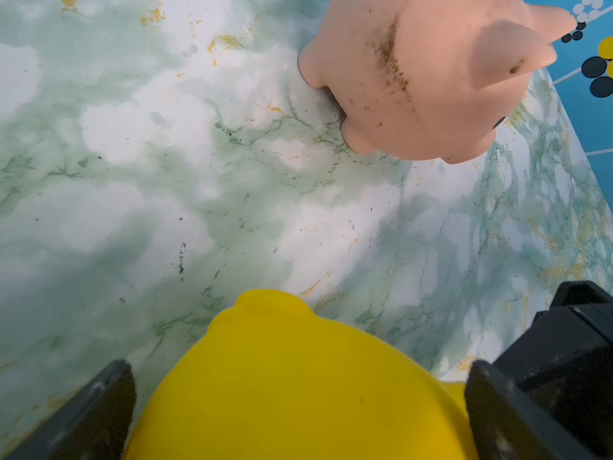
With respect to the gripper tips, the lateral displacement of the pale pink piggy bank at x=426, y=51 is 5.9 centimetres right.
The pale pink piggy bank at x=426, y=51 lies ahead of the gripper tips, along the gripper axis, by 9.9 centimetres.
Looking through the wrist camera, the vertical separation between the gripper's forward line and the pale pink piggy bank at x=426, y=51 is 6.6 centimetres up.
